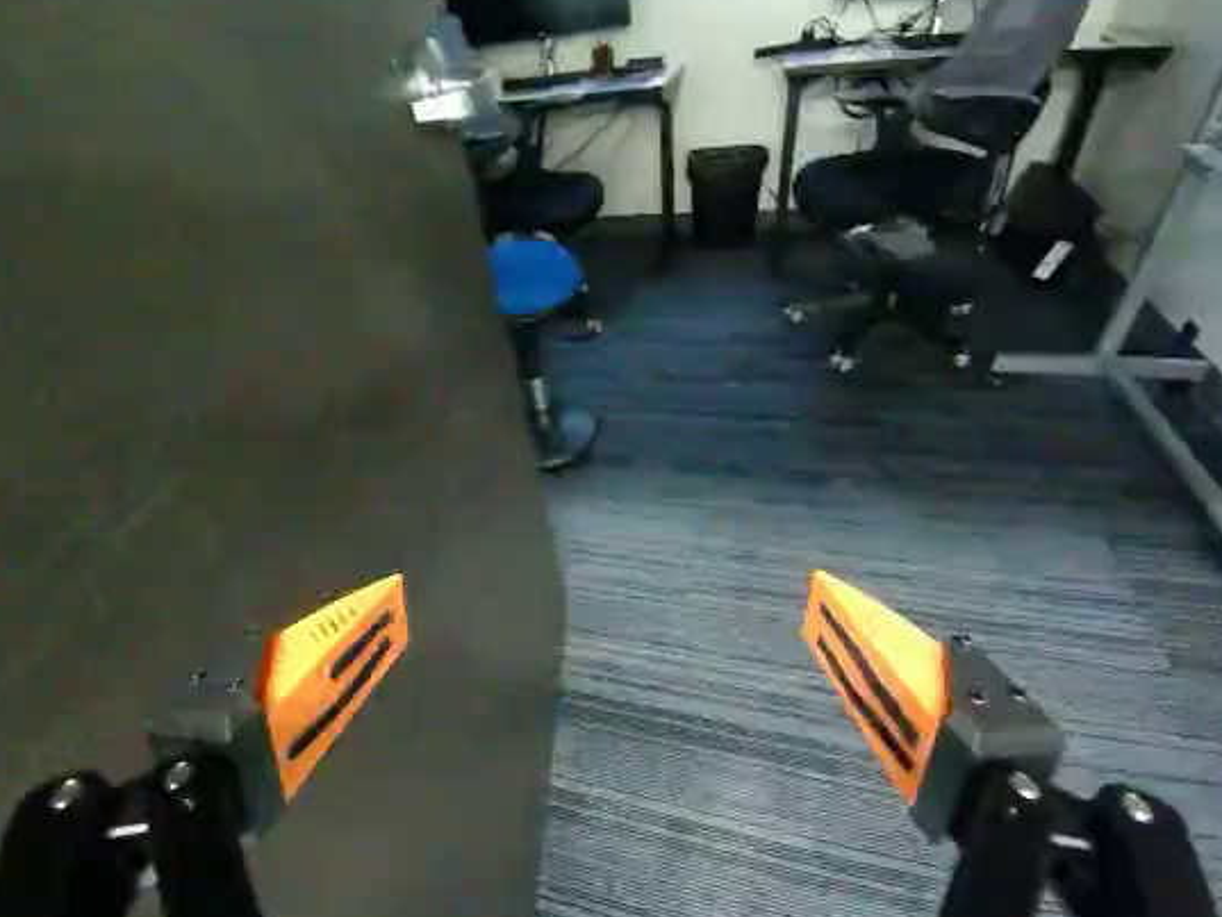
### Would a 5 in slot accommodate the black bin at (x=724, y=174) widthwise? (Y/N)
N

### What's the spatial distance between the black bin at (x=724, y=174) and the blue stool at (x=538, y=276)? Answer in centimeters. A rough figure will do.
about 169 cm

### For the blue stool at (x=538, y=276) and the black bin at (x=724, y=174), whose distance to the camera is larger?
the black bin

